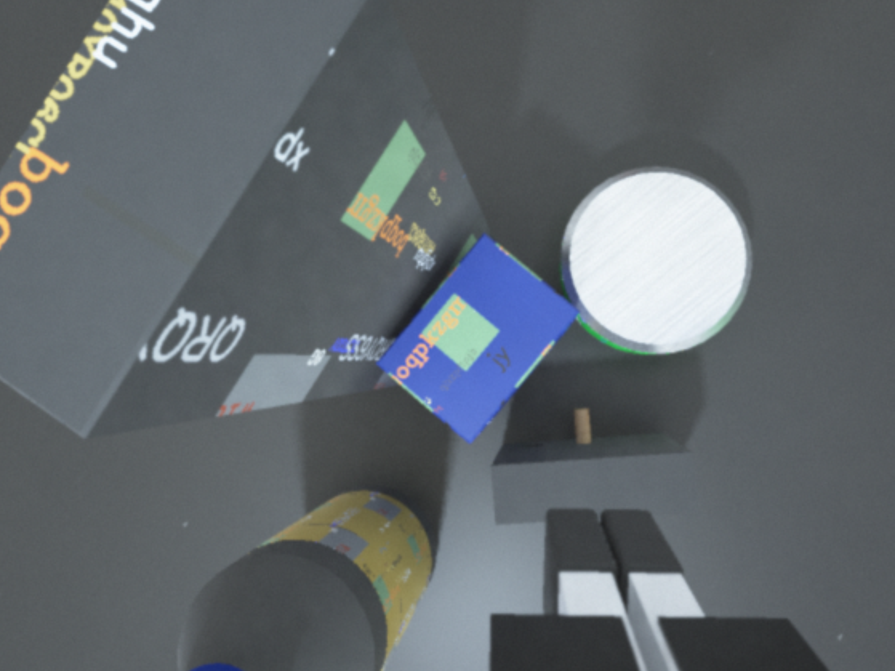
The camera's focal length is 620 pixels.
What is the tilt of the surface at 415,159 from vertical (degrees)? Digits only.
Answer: 0
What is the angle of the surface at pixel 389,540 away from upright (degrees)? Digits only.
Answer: 0
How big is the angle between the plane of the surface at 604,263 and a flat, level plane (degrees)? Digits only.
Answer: 0
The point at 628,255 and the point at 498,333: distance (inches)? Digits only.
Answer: 3.6
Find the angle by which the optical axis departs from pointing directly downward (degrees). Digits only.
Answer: 9
